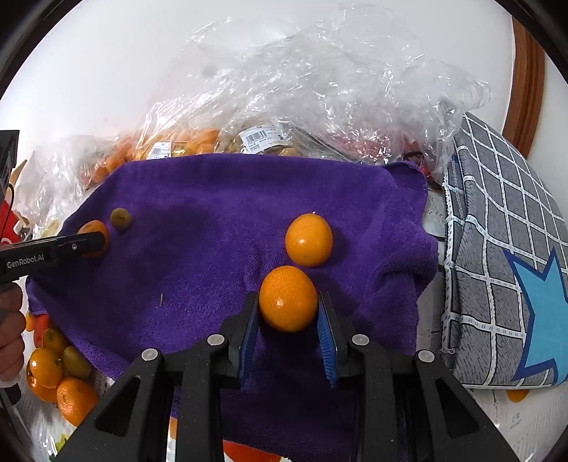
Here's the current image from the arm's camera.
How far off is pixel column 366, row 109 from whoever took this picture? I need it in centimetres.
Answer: 19.9 centimetres
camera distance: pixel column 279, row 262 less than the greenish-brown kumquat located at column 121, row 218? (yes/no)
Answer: yes
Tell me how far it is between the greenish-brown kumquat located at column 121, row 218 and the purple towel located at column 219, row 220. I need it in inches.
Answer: 4.3 inches
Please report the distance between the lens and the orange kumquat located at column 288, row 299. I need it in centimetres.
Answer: 9.9 centimetres
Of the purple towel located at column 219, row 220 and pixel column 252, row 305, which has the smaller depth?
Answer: pixel column 252, row 305
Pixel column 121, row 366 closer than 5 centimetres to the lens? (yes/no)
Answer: no
